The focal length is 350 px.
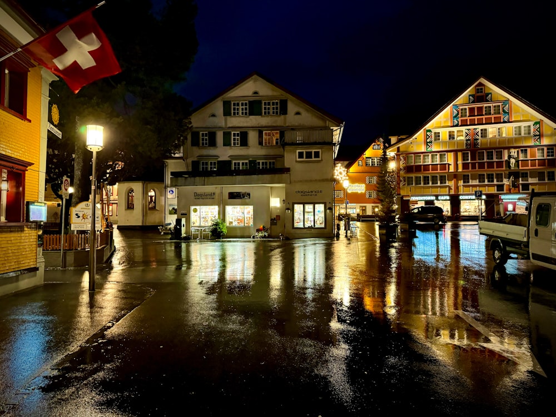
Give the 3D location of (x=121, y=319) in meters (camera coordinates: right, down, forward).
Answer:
(-2.91, 2.07, 6.50)

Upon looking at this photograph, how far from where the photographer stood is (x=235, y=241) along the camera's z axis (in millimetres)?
25188

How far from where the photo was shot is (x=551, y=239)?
9531mm

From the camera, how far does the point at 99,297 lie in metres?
8.17

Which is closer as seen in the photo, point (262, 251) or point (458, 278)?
point (458, 278)

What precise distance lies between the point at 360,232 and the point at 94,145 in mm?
25804

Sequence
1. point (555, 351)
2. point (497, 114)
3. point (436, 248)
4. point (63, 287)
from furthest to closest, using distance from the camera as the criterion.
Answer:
point (497, 114)
point (436, 248)
point (63, 287)
point (555, 351)

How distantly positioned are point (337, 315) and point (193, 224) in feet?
79.2

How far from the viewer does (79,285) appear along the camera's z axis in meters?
9.62

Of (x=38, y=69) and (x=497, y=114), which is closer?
(x=38, y=69)

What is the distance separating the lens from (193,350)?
16.3 ft

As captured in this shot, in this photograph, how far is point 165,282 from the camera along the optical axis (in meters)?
10.1

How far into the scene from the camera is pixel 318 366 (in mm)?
4430

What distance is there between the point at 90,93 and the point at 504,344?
57.9 ft

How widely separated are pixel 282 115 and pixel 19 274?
25.0 m

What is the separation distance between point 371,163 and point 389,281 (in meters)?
52.6

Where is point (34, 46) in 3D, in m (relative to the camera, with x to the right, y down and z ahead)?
(-4.80, -3.20, 6.90)

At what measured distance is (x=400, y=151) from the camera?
50375 millimetres

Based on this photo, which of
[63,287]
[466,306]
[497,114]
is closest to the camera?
[466,306]

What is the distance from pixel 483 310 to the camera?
282 inches

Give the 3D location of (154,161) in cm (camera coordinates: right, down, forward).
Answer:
(-1115, -425, 3164)

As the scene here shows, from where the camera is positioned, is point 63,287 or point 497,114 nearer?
point 63,287

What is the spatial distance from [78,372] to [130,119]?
633 inches
